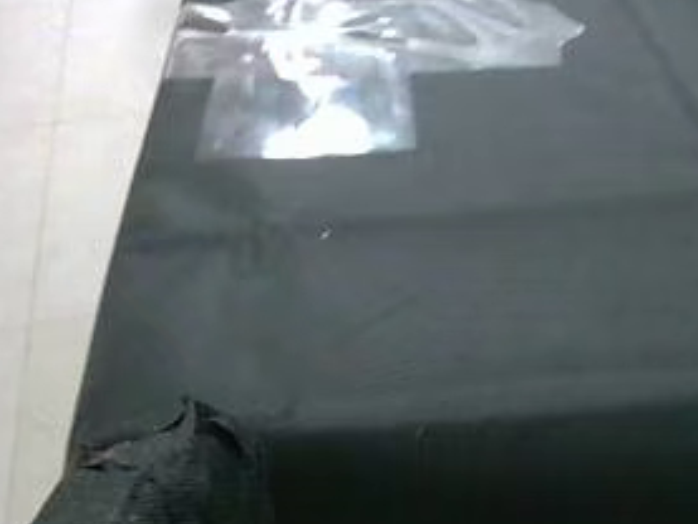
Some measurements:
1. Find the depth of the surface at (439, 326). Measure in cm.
21.4 centimetres
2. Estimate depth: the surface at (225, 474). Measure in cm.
9.3 centimetres
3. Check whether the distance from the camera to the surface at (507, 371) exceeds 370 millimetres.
nope
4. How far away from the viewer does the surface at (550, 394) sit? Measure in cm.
19.8 centimetres
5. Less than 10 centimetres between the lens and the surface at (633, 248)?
nope
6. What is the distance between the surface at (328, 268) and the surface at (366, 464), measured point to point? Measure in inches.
2.1 inches
